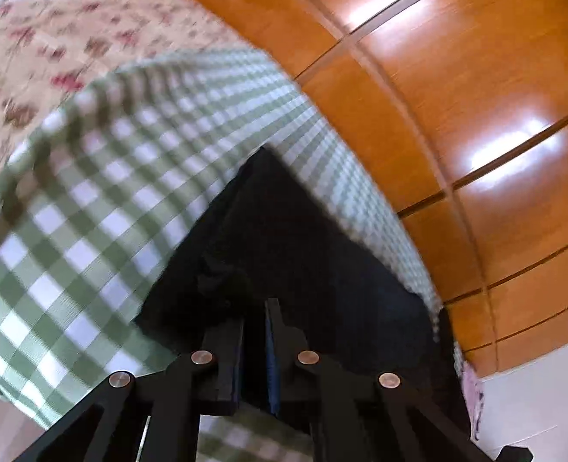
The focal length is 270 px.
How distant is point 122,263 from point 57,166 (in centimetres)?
6.7

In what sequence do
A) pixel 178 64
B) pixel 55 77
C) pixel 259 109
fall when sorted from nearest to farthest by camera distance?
pixel 55 77
pixel 178 64
pixel 259 109

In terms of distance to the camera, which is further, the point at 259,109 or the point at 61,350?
the point at 259,109

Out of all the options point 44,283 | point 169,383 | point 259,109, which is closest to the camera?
point 169,383

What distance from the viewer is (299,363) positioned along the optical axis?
0.238 ft

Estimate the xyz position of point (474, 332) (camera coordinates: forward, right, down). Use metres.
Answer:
(0.763, 0.734, 0.372)

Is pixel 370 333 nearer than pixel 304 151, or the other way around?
pixel 370 333

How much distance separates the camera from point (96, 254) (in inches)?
4.31

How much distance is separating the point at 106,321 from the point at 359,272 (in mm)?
234

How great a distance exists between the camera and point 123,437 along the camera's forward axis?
4.1 cm

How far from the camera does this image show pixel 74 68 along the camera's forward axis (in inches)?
5.07

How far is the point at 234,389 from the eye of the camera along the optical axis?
0.209ft

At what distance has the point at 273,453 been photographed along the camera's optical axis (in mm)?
134

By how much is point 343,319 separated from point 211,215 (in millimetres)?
145

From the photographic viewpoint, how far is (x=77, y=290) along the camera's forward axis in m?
0.10

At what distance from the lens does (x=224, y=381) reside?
6.6 cm

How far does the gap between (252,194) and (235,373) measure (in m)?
0.15

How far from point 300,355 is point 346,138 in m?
0.53

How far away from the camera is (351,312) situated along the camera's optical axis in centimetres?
23.7

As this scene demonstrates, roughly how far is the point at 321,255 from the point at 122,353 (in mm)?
173

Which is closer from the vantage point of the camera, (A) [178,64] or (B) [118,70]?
(B) [118,70]

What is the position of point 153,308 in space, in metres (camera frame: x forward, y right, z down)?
(0.119, -0.065, 0.039)

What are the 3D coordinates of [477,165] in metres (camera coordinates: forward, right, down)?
(0.461, 0.434, -0.142)
